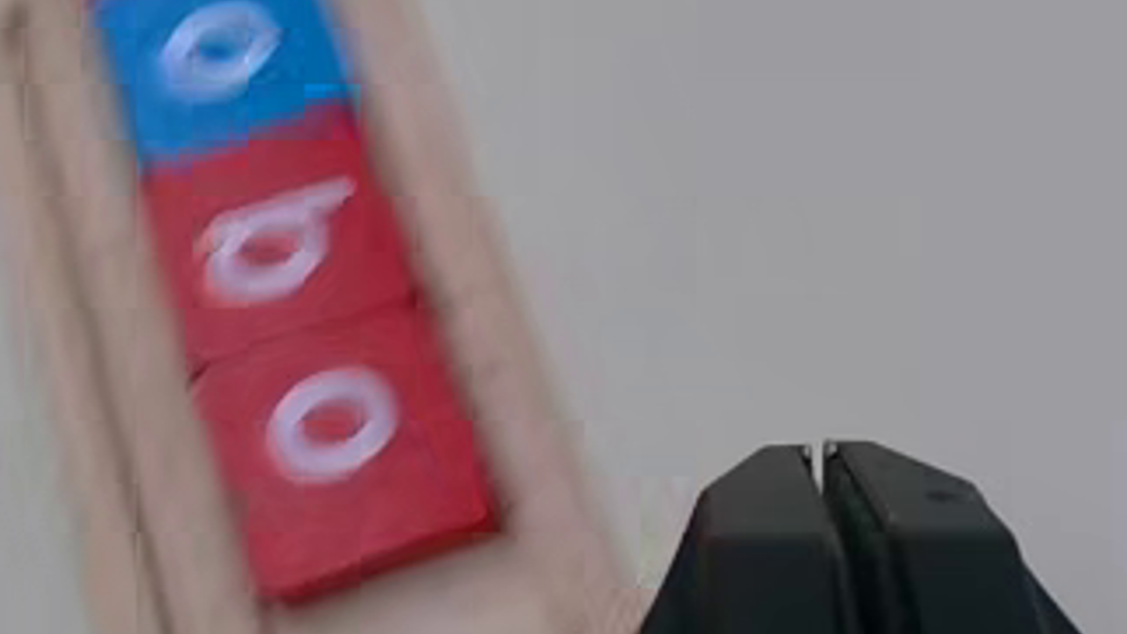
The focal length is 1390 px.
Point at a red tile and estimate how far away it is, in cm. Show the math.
Location: (351, 460)
Opposite edges: (232, 489), (464, 412)
Apparent size = sqrt((464 - 232)^2 + (489 - 412)^2) = 244 px
True size: about 3.2 cm
Distance = focal length * true size / apparent size = 1390 * 3.2 / 244 = 18.2 cm
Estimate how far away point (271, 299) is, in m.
0.19
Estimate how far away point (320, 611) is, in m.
0.18
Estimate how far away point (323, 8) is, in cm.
21.3
